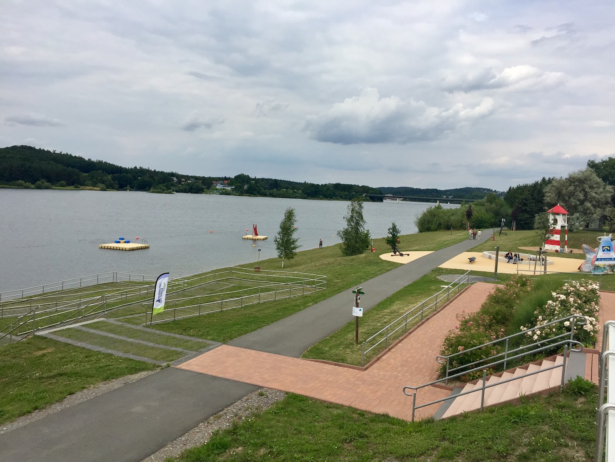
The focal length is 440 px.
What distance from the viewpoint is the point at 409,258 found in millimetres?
35562

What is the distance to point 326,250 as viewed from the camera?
182ft

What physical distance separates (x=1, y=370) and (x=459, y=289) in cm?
1959

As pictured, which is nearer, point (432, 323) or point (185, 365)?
point (185, 365)

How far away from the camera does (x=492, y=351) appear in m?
11.5

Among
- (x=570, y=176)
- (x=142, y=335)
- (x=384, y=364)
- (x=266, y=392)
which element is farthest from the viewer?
(x=570, y=176)

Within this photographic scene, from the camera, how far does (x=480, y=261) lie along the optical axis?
33.3m

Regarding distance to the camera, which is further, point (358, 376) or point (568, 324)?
point (358, 376)

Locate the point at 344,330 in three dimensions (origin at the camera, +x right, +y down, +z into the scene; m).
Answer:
(1.42, 3.77, 16.56)

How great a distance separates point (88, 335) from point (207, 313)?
16.9 ft

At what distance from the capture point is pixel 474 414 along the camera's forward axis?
27.7 feet

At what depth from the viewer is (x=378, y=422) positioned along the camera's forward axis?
9.41 m

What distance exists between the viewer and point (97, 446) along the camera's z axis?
863cm

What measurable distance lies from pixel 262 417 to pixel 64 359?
7.70 meters

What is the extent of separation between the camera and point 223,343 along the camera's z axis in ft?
49.8

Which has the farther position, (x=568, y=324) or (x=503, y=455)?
(x=568, y=324)

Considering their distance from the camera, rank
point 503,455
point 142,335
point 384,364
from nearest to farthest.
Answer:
point 503,455, point 384,364, point 142,335

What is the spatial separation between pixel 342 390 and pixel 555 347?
5.22 m

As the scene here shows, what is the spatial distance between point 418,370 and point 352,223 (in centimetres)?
3217

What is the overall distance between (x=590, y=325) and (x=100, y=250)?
188 feet

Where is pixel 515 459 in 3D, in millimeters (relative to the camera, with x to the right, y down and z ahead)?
(3058, 3352, 6453)

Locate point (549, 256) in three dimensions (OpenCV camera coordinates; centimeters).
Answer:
(1971, 211, 3572)

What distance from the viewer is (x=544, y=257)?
26.8m
